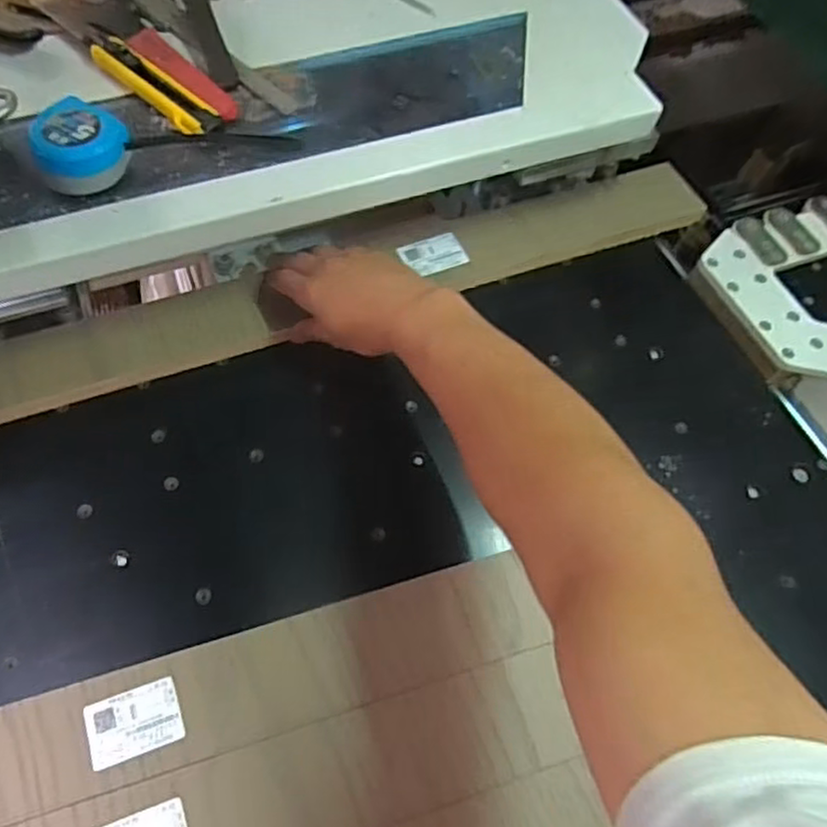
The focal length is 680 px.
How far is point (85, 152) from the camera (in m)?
0.487
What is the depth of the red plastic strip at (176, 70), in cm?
56.6
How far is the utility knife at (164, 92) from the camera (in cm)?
55.4
